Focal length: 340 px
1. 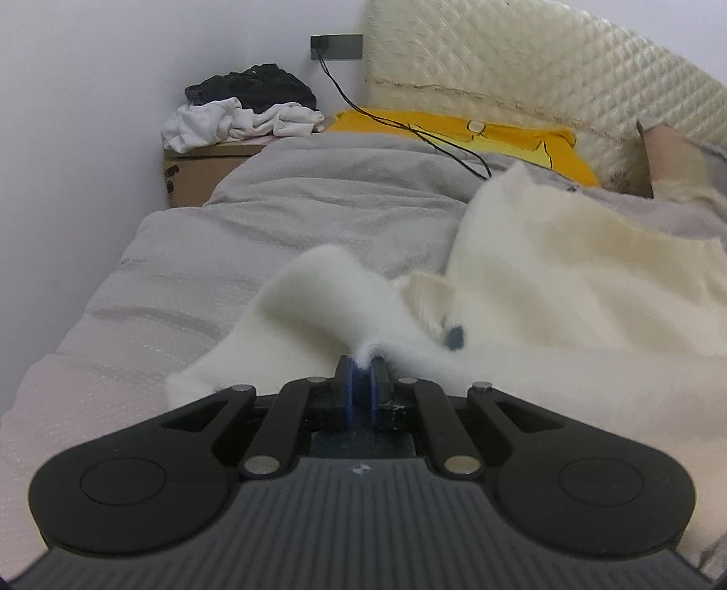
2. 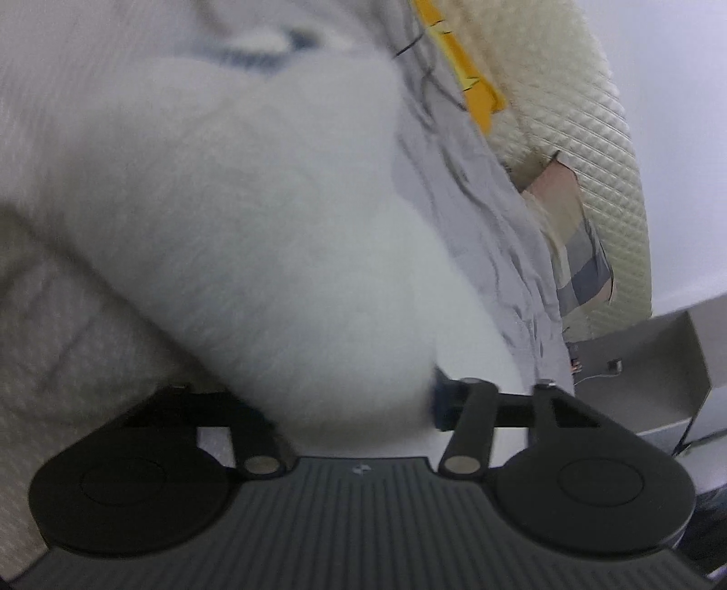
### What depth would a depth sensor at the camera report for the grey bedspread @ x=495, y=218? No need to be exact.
645 mm.

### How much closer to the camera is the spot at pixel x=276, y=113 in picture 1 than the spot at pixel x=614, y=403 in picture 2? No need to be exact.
622 mm.

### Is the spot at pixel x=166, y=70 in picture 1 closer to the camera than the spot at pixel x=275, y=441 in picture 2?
Nope.

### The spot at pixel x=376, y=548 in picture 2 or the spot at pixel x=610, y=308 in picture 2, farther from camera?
The spot at pixel x=610, y=308 in picture 2.

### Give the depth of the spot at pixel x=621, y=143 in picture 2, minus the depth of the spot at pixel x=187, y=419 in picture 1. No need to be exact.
778 mm.

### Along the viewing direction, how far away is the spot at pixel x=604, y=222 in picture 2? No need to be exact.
1056 mm.

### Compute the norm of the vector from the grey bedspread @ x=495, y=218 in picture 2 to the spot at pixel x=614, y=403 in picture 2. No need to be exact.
1697 mm.

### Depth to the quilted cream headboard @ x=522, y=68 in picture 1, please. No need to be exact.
760 mm.

